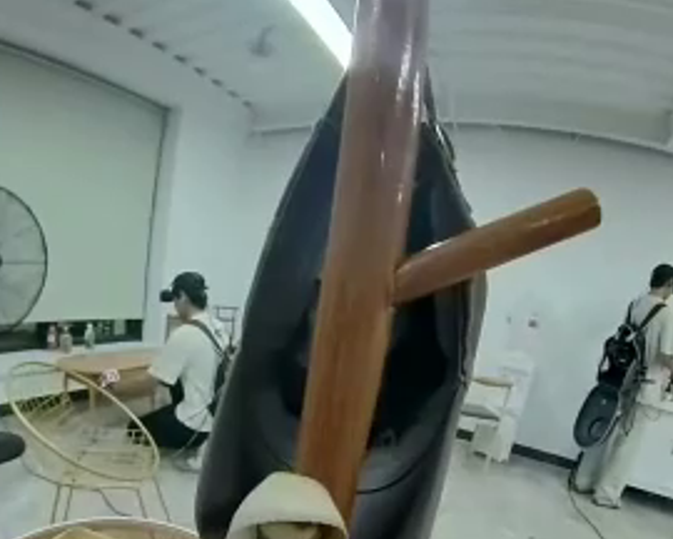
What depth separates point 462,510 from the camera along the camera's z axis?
228.2 centimetres

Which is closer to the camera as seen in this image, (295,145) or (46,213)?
(46,213)

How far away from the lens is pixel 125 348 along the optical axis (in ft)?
12.275

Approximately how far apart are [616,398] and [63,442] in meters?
4.445

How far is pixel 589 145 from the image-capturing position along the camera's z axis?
381.1 cm

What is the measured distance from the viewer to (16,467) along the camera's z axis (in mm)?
1689

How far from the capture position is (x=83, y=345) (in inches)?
128.44

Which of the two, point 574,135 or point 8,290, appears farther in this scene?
point 574,135

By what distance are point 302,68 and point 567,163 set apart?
286.3cm

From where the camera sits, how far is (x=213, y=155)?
4.704 m

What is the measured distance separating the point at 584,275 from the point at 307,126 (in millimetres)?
3562

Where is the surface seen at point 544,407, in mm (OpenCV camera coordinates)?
(2188, 1284, 3566)

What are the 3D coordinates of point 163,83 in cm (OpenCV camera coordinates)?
(-177.1, -212.1, 391.0)

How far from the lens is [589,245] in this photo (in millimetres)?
3679

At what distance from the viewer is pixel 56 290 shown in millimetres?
3147

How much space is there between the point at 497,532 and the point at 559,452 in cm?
187.6

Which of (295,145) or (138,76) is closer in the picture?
(138,76)
